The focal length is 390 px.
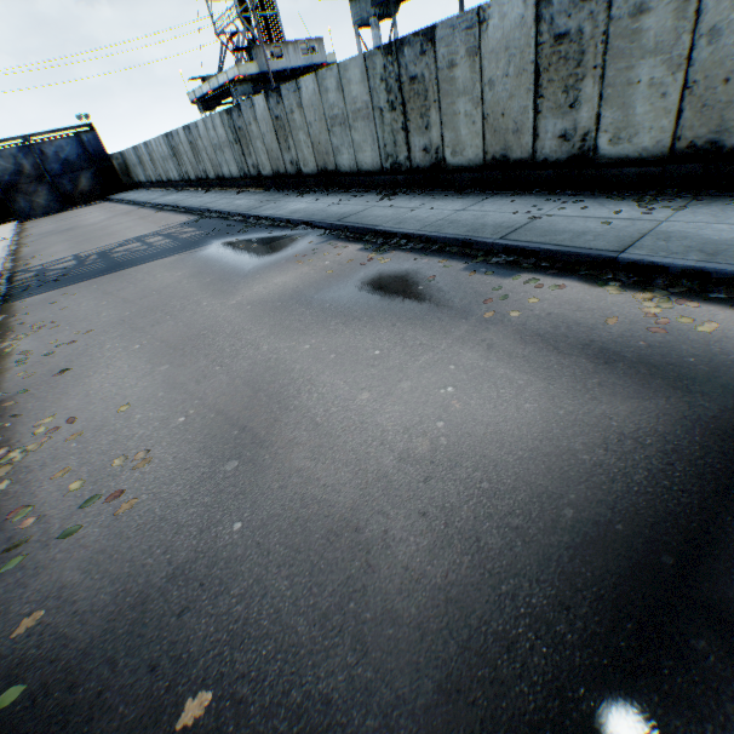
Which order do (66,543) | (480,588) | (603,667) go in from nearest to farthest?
(603,667) → (480,588) → (66,543)

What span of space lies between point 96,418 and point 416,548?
415cm

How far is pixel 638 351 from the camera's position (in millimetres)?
3689

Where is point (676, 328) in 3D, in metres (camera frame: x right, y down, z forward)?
(3.09, -0.39, 3.86)

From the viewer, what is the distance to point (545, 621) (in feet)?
6.82

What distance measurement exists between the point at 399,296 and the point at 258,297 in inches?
106

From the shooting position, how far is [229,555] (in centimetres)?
278

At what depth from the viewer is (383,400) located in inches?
152

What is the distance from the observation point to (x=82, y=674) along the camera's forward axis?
7.63 feet

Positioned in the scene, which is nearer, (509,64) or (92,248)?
(509,64)

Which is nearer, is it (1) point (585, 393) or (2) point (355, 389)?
(1) point (585, 393)

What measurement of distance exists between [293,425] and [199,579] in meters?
1.49

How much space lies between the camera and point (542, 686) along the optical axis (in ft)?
6.15

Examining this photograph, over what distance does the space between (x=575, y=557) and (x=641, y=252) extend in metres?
4.36

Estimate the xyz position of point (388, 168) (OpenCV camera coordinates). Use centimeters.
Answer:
(63, -592, 1142)

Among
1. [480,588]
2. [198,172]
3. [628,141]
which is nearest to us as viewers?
[480,588]

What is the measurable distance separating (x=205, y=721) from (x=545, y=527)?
7.11 feet

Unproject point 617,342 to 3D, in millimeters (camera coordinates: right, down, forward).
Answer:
(2503, -256, 3874)

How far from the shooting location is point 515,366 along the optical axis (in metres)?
3.88

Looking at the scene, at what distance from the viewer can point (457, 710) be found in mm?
1863

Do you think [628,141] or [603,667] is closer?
[603,667]

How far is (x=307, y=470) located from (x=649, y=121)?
7.84 meters

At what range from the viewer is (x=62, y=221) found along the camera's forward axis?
90.7 feet
